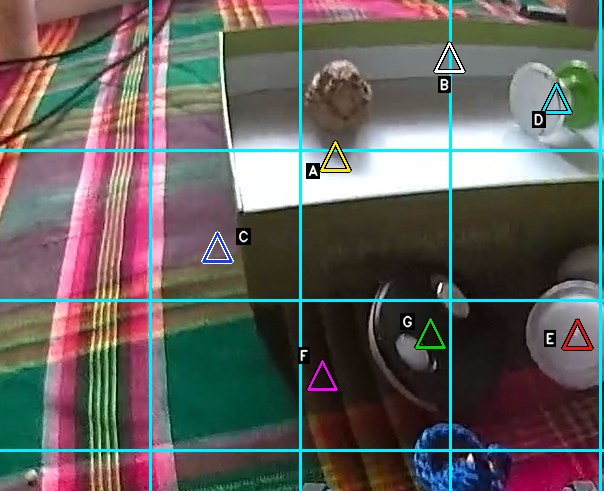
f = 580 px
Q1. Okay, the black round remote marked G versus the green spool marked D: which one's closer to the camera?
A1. the black round remote

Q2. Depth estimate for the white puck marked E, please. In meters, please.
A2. 0.135 m

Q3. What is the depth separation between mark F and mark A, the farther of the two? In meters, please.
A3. 0.077 m

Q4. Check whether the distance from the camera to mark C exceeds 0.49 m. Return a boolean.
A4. false

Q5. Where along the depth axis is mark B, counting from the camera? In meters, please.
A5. 0.282 m

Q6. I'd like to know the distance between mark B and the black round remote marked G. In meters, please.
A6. 0.191 m

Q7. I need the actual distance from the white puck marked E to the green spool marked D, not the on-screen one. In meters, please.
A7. 0.135 m

